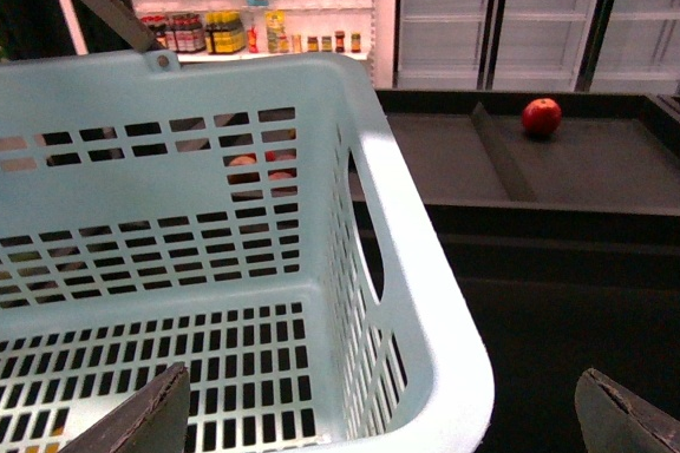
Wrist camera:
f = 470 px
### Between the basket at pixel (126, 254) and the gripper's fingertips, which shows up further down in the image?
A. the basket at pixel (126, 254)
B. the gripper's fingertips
B

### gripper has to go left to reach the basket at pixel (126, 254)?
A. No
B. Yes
B

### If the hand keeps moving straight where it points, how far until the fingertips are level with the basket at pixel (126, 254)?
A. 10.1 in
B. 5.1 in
A

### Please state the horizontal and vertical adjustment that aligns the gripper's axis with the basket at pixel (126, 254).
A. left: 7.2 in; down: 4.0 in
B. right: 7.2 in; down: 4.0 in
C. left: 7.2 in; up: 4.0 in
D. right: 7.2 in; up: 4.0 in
A

